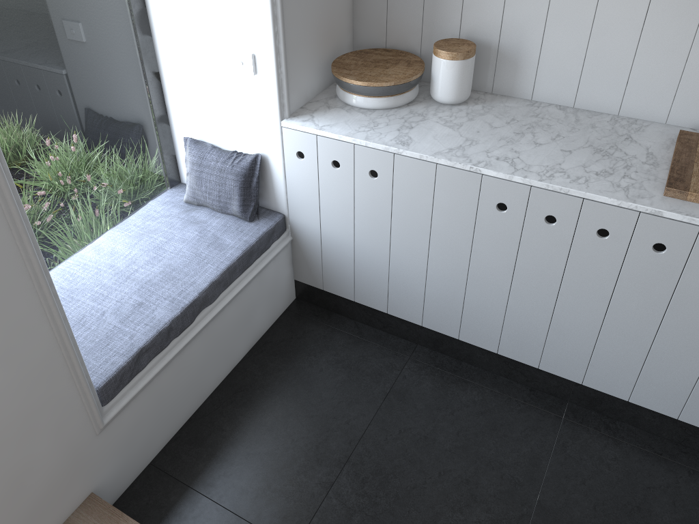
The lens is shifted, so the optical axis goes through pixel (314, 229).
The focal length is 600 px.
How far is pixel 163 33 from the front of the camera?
2.32 metres

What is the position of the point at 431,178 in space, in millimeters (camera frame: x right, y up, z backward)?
(390, 172, -2022)

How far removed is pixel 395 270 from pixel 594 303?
71 centimetres

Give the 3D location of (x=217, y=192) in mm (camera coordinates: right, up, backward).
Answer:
(-394, 152, -2443)

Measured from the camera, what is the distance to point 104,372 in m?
1.84

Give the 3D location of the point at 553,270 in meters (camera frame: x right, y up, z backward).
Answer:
(0.78, -0.13, -1.97)

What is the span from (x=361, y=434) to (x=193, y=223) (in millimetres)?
1043

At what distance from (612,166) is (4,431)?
1.88m

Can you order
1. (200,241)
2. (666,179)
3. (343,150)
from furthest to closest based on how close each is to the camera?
(200,241), (343,150), (666,179)

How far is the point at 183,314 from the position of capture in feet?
6.76

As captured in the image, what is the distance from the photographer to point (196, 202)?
2529 mm

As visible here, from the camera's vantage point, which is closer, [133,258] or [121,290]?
[121,290]

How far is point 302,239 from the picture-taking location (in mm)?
2517

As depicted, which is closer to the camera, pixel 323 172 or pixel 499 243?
pixel 499 243

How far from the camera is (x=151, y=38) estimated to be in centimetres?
235

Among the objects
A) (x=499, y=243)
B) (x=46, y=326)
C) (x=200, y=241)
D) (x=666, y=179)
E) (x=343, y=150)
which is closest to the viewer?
(x=46, y=326)

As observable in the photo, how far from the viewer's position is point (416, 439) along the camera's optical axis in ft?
7.02

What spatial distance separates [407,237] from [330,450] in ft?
2.64

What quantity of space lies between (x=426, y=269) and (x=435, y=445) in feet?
2.05

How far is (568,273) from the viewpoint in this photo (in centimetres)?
194

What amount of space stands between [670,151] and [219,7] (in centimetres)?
158

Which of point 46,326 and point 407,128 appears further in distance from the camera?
point 407,128

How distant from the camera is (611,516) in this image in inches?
74.4
